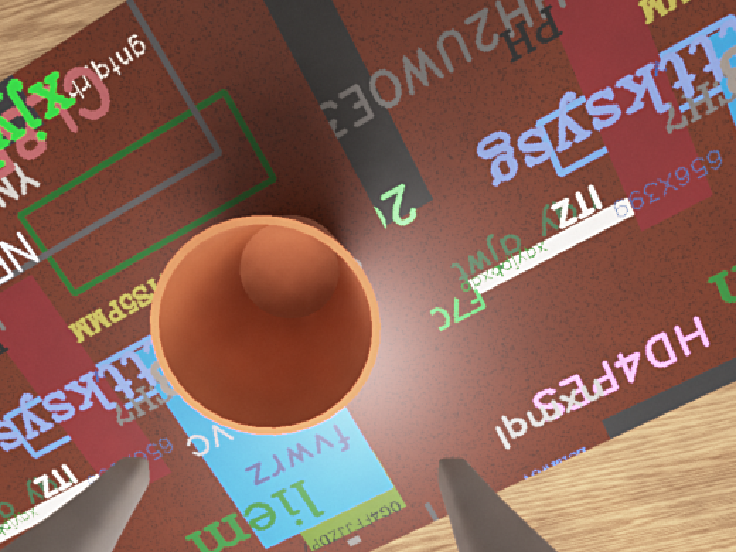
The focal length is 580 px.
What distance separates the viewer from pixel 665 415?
1.137 feet

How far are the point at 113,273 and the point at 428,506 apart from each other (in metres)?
0.228

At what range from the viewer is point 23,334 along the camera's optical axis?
316 millimetres

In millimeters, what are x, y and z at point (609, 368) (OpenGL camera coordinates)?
(136, -53, -335)

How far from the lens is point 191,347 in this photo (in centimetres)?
23.4

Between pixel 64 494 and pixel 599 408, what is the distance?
1.056 ft

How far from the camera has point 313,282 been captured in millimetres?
312

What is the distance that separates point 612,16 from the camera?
0.293 meters

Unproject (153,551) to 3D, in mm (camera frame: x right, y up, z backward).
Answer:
(-134, -171, -350)

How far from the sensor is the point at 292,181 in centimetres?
30.4

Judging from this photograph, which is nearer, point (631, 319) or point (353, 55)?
point (353, 55)

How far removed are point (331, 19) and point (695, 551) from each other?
0.380 metres

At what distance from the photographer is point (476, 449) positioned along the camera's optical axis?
34.3cm

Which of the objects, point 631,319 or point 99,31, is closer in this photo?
point 99,31

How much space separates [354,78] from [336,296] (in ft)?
0.361

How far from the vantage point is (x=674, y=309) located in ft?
1.079

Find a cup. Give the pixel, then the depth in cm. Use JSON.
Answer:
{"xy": [265, 324], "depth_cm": 30.2}
